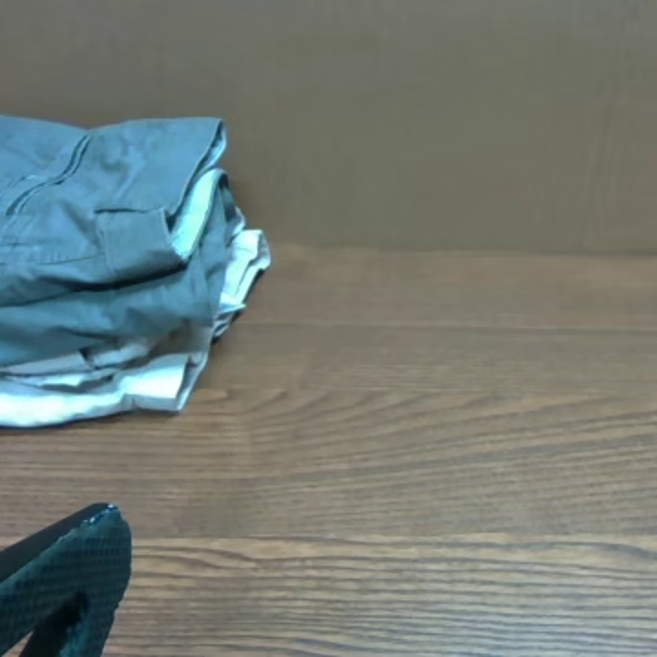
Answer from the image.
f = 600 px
fingertip plane to the grey cloth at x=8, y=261: 24.2 centimeters
